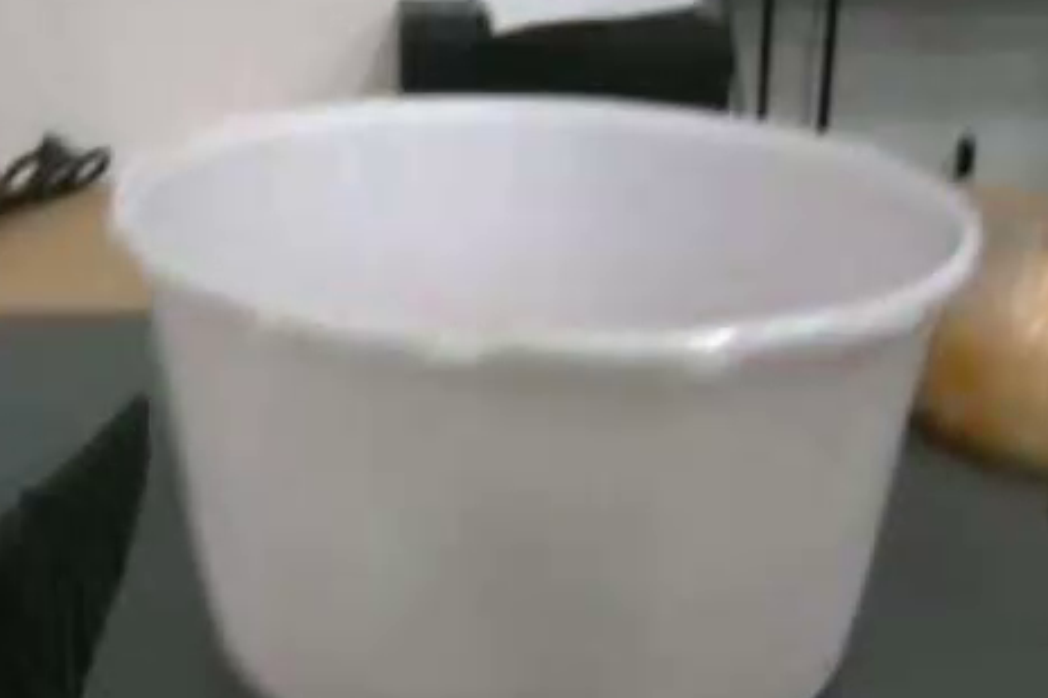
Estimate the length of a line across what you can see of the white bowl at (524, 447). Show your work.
True size ~ 16.9 cm
Opposite edges: (179, 447), (897, 447)
Apparent size = 897 - 179 = 718 px
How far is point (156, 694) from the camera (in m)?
0.29
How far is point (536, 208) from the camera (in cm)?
41.1
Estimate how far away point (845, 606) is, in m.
0.28
